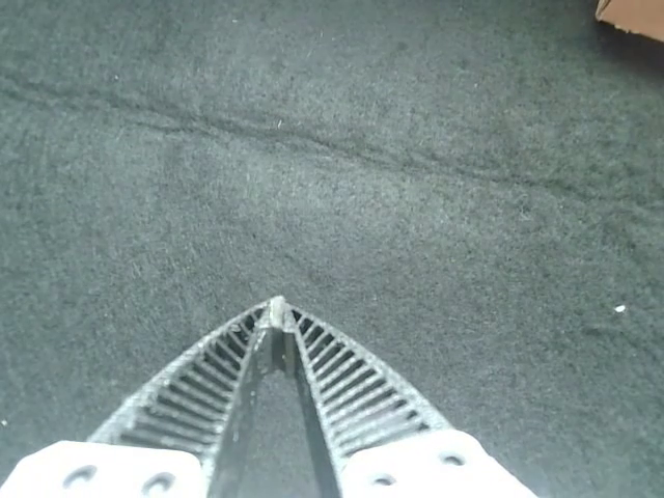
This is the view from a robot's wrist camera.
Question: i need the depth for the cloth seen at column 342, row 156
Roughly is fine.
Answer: I'd say 18 centimetres.

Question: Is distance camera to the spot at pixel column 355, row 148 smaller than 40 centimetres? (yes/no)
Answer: Yes.

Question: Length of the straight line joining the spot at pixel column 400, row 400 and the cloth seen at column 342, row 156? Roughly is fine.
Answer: It comes to 11 centimetres.

